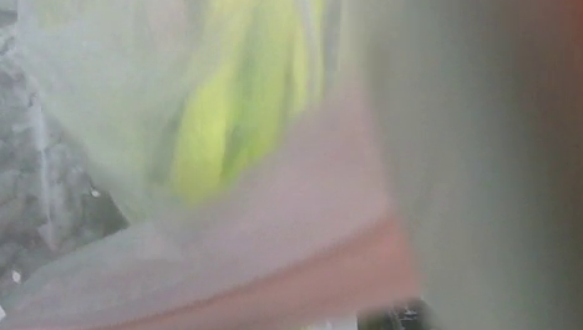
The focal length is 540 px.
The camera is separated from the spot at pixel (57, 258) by 16.8 cm.
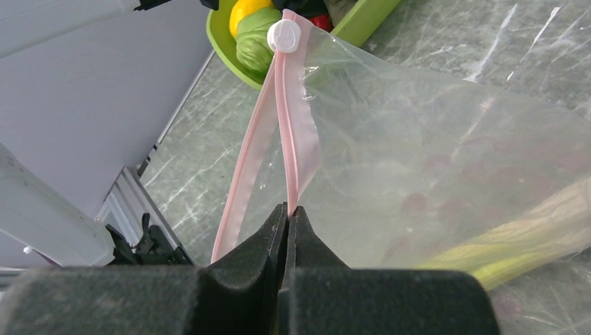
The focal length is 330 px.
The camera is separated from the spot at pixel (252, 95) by 57.5 cm.
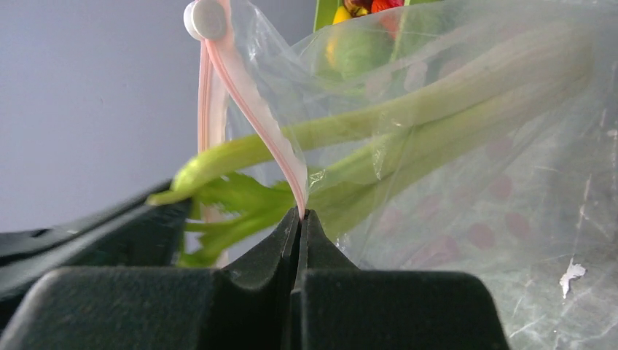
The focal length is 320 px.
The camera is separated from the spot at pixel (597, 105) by 27.4 cm.
